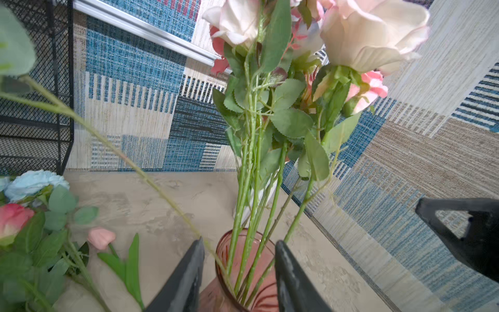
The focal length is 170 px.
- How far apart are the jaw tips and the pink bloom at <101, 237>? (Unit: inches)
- 14.8in.
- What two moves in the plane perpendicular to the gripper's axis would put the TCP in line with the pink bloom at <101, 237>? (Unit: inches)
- Left 10.6in / down 8.0in.
